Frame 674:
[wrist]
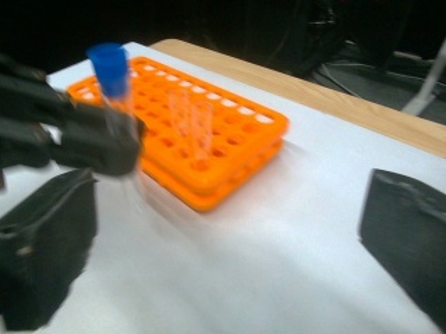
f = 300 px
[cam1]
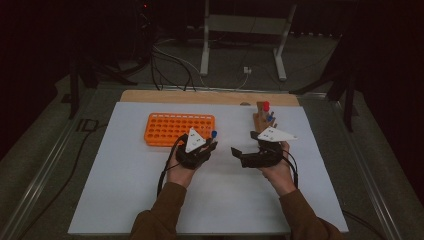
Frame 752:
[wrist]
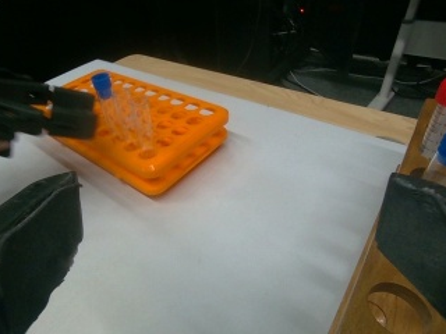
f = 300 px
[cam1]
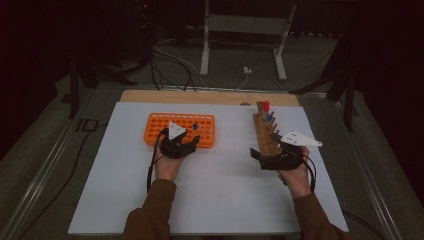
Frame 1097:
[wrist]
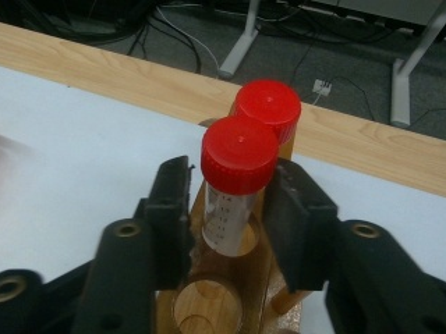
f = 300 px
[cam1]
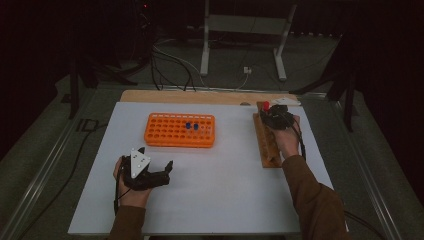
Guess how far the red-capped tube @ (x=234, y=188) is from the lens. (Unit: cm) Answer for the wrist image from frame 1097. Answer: About 6.7 cm.
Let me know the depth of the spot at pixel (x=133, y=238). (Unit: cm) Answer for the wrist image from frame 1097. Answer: About 6.5 cm.
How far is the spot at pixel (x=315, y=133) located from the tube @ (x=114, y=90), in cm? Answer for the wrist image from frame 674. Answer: About 27.7 cm.
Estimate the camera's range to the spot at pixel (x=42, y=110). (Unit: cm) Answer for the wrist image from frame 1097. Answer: About 25.7 cm.
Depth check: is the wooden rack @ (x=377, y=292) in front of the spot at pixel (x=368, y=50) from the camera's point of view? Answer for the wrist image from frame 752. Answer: Yes.
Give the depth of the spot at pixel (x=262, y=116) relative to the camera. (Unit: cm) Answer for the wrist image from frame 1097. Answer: About 8.9 cm.
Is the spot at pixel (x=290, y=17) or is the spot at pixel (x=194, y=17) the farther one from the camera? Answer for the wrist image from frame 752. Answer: The spot at pixel (x=290, y=17).
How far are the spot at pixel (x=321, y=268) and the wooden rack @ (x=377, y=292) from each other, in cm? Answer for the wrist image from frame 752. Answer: About 10.5 cm.
